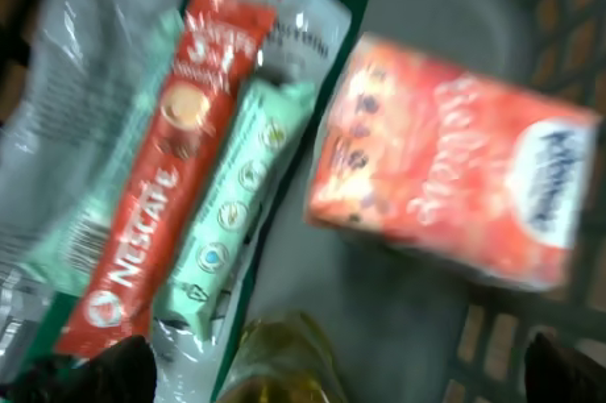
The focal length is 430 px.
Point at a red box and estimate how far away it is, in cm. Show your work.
Position in the image: (448, 178)
Opposite edges: (326, 124), (580, 212)
Apparent size = sqrt((580 - 326)^2 + (212 - 124)^2) = 269 px
Physical size ≈ 7.4 cm
Distance = focal length * physical size / apparent size = 430 * 7.4 / 269 = 11.8 cm
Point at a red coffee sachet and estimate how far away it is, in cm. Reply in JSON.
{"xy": [160, 194], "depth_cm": 16.3}
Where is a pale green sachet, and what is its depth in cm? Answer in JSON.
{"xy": [232, 206], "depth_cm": 17.7}
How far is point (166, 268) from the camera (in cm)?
16.6
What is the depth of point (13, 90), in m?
0.18
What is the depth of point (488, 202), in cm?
11.3
